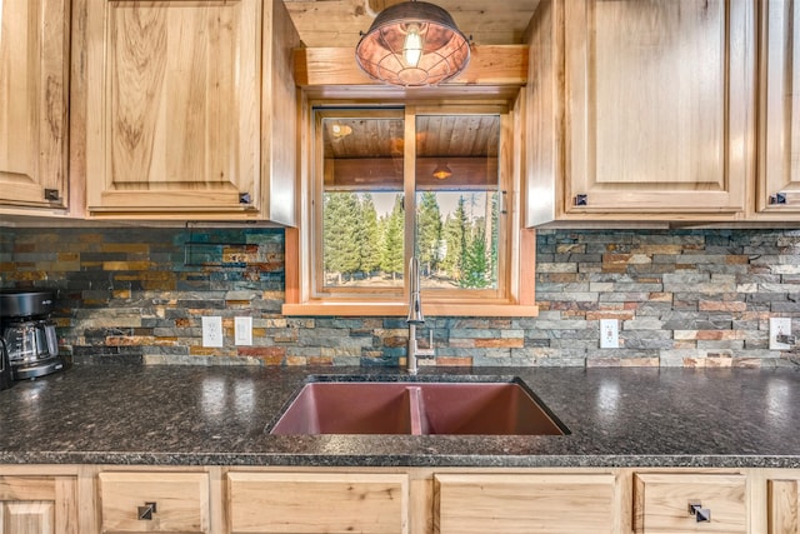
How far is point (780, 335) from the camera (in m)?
1.506
